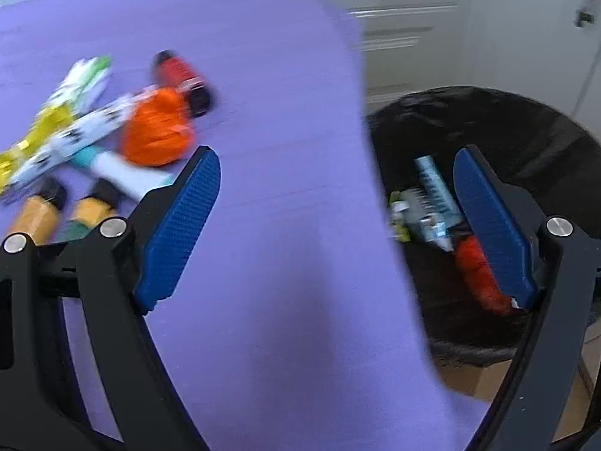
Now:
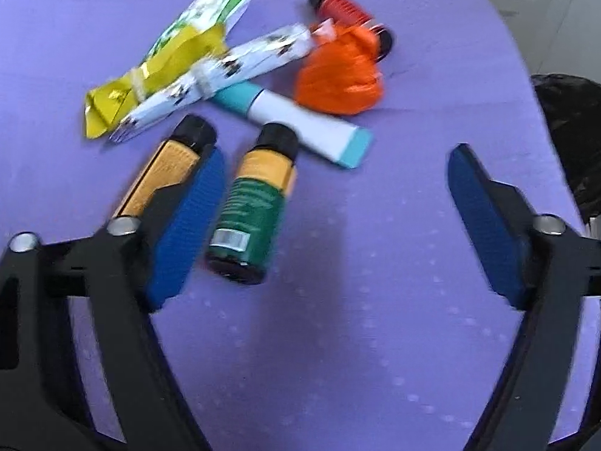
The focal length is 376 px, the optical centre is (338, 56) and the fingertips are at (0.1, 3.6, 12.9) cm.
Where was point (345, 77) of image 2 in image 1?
[144, 136]
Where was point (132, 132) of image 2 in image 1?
[17, 191]
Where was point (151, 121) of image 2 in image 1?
[28, 182]
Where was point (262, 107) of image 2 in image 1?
[97, 165]
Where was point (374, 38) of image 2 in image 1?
[180, 96]
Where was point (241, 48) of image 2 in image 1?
[82, 119]
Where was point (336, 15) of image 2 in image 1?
[163, 79]
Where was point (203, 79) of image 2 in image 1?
[57, 147]
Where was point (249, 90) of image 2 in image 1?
[91, 152]
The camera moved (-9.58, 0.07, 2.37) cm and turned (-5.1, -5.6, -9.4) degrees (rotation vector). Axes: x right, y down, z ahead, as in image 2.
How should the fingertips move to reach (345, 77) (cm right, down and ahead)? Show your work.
In image 1: (144, 136)
Lens distortion: too large to triangulate
Depth by eye ≈ 17.5 cm
Right of the camera = (x - centre x) × depth / focal length = (345 - 338) × 17.5 / 376 = 0.3 cm
Down from the camera = (y - centre y) × depth / focal length = (77 - 56) × 17.5 / 376 = 1.0 cm
Offset = (right, down, depth) - fingertips = (0.3, 1.0, 17.5) - (0.1, 3.6, 12.9) = (0.2, -2.6, 4.6) cm
Is that point where the fingertips would close? no
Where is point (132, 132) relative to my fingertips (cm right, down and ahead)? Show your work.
In image 1: (17, 191)
Lens distortion: too large to triangulate
Depth by eye ≈ 15.9 cm
Right of the camera ≈ -10.0 cm
Down from the camera ≈ 3.6 cm
Offset = (right, down, depth) - fingertips = (-10.0, 3.6, 15.9) - (0.1, 3.6, 12.9) = (-10.1, 0.0, 3.0) cm
Is that point where the fingertips would close? no
